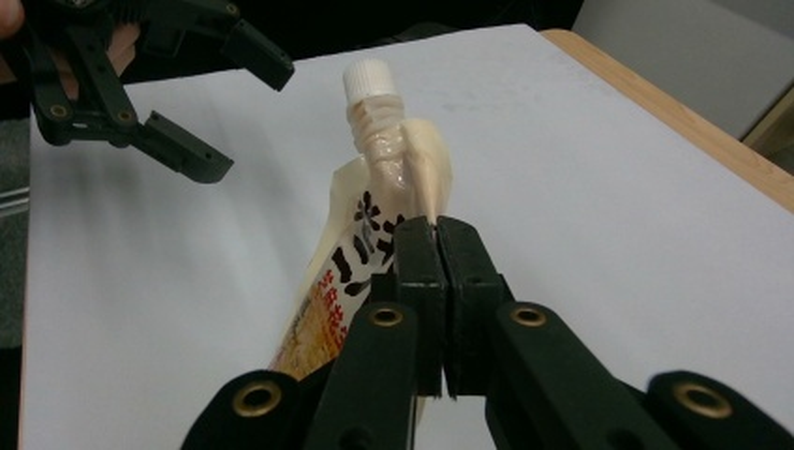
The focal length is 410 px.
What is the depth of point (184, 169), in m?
0.192
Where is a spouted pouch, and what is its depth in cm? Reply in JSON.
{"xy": [375, 233], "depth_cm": 14.1}
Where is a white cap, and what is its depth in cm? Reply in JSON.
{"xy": [369, 79], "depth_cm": 14.5}
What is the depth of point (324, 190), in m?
0.291
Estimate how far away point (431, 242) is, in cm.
9.6
